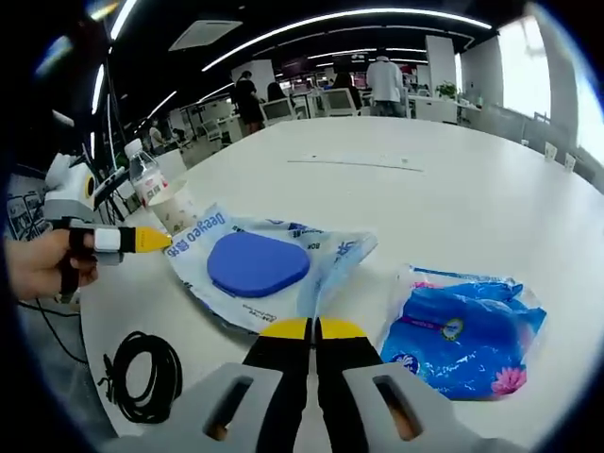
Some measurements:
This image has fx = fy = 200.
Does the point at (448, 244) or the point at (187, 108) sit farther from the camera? point at (187, 108)
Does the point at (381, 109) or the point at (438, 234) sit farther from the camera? point at (381, 109)
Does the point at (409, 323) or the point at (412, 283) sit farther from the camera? point at (412, 283)
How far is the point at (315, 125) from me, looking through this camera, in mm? 750
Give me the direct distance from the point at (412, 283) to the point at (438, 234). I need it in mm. 77
